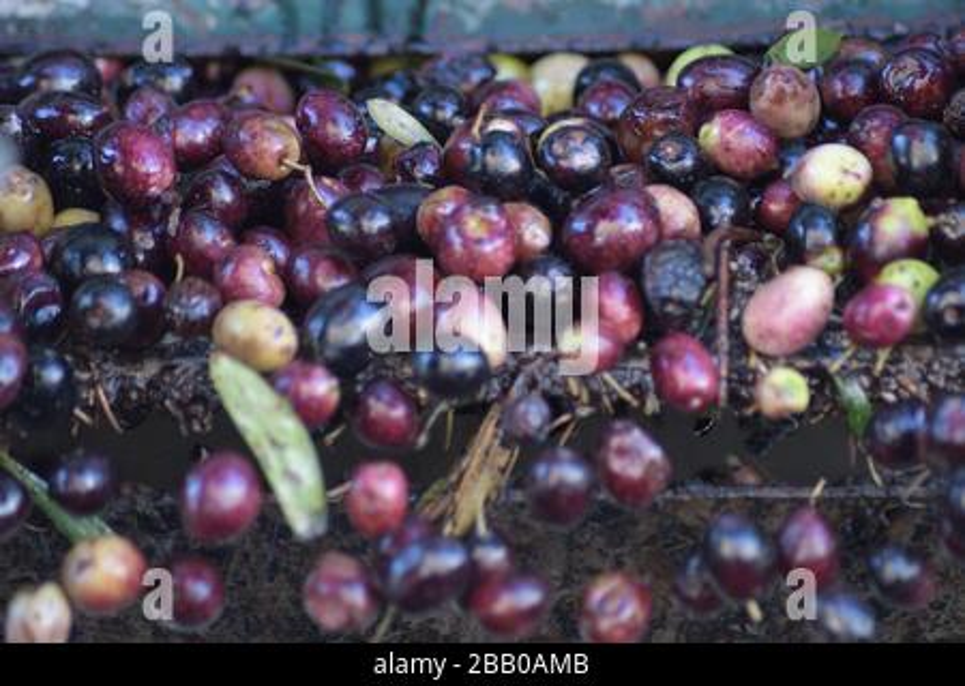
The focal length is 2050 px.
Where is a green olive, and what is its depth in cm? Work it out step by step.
Position in the image: (256, 335)
Opposite edges: (215, 318), (294, 352)
Apparent size = √((294 - 215)² + (352 - 318)²) = 86 px
True size ≈ 1.8 cm
Distance = focal length · true size / apparent size = 2050 · 1.8 / 86 = 42.9 cm
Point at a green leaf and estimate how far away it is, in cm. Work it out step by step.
Position in the image: (275, 444)
Opposite edges: (219, 352), (324, 530)
Apparent size = √((324 - 219)² + (530 - 352)²) = 207 px
True size ≈ 4.1 cm
Distance = focal length · true size / apparent size = 2050 · 4.1 / 207 = 40.6 cm
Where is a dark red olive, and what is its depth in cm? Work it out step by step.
Position in the image: (612, 230)
Opposite edges: (565, 247), (657, 213)
Apparent size = √((657 - 565)² + (247 - 213)²) = 98 px
True size ≈ 2.1 cm
Distance = focal length · true size / apparent size = 2050 · 2.1 / 98 = 43.9 cm
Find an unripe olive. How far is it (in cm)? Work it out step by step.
Position in the image: (788, 311)
Opposite edges: (751, 346), (826, 275)
Apparent size = √((826 - 751)² + (346 - 275)²) = 103 px
True size ≈ 2.1 cm
Distance = focal length · true size / apparent size = 2050 · 2.1 / 103 = 41.8 cm
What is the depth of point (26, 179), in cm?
47.3
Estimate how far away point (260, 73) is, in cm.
56.8
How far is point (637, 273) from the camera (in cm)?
43.8
